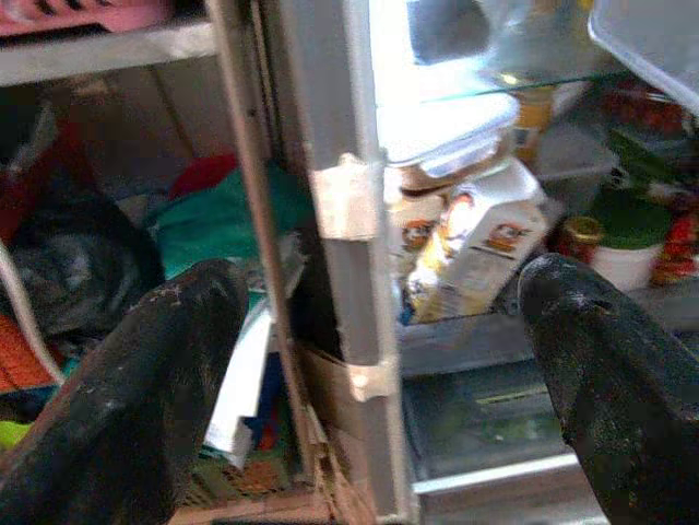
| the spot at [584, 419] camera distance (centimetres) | 7 |
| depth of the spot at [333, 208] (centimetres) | 22 |
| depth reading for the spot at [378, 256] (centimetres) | 25 |
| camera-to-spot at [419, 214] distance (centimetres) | 50 |
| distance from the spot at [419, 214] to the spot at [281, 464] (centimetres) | 49 |
